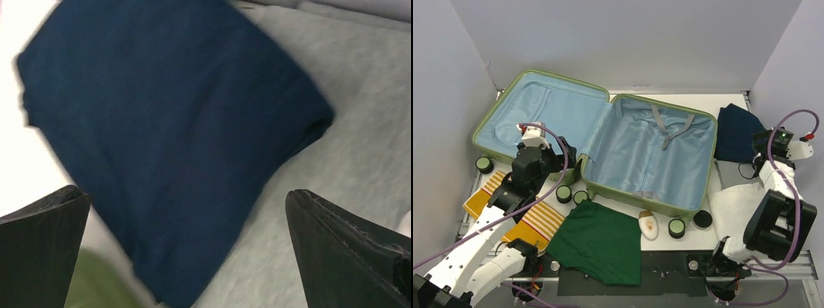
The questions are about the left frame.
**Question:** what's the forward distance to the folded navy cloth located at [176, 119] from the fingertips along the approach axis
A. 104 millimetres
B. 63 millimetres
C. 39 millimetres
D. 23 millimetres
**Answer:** A

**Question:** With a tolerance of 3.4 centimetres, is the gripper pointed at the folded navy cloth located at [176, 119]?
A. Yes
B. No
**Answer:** B

